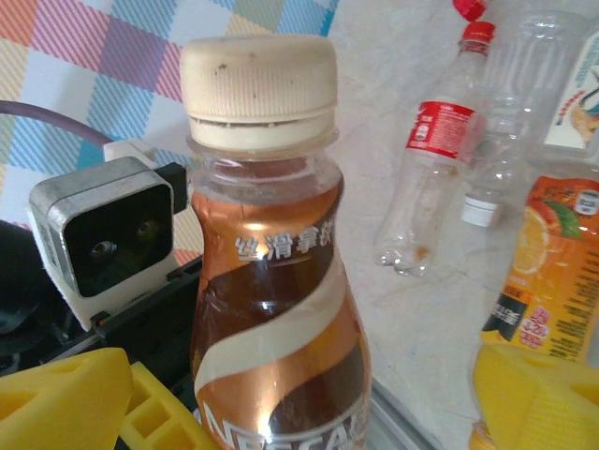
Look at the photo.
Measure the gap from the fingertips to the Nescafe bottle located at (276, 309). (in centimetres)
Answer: I estimate 1.7 centimetres.
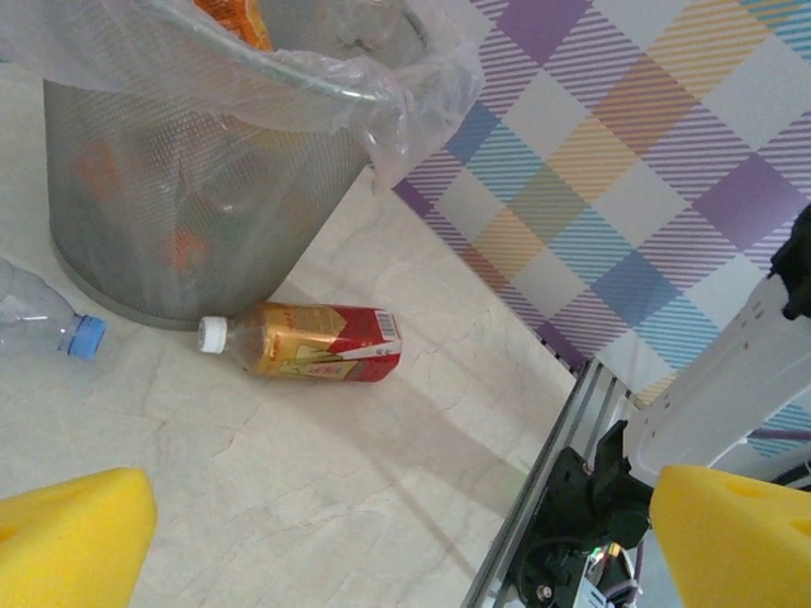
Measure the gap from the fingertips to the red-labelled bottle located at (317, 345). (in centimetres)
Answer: I estimate 35.1 centimetres.
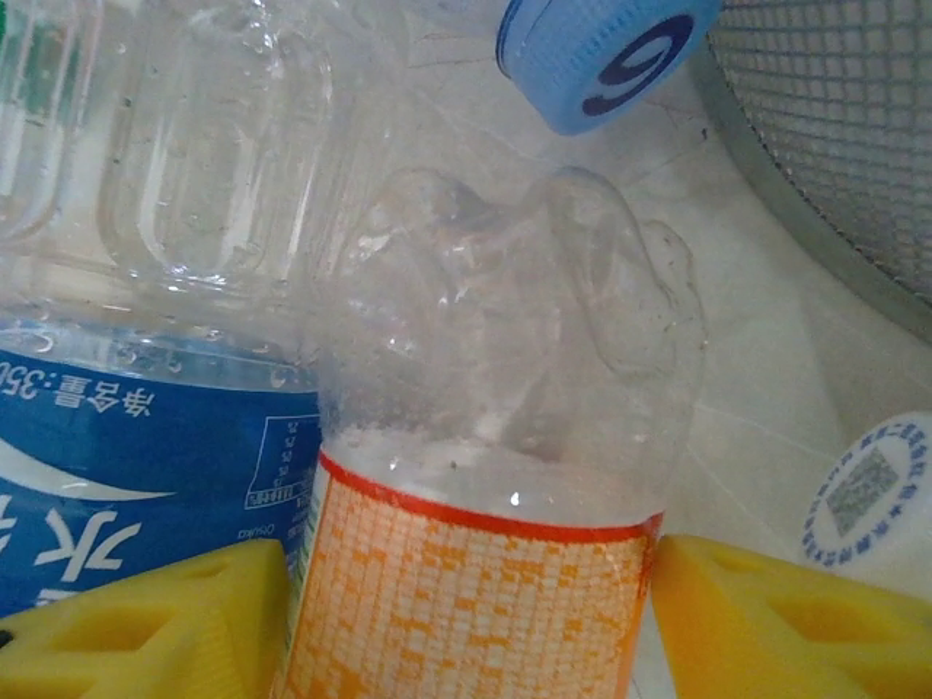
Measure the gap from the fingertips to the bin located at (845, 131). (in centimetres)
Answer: I estimate 8.5 centimetres.
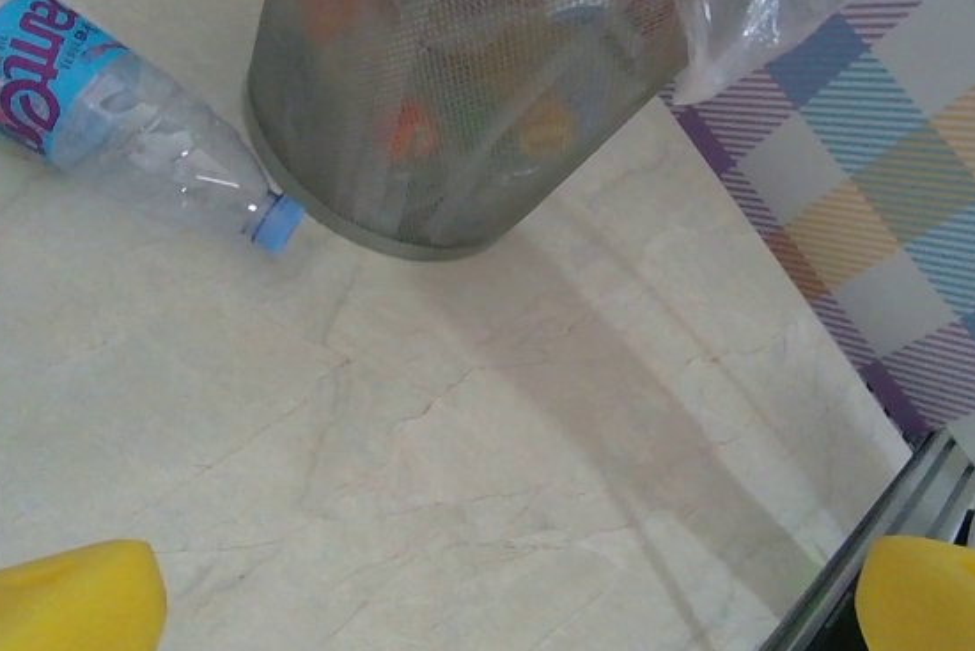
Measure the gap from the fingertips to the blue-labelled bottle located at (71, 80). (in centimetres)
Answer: I estimate 34.0 centimetres.
